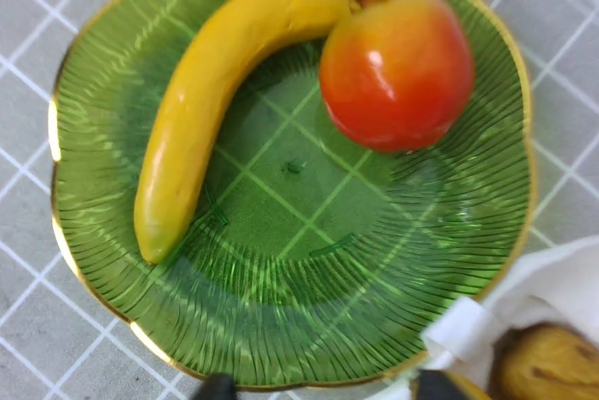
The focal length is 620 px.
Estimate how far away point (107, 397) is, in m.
0.344
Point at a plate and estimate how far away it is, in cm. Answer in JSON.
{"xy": [345, 236], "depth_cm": 34.5}
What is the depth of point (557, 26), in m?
0.360
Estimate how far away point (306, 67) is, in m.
0.355
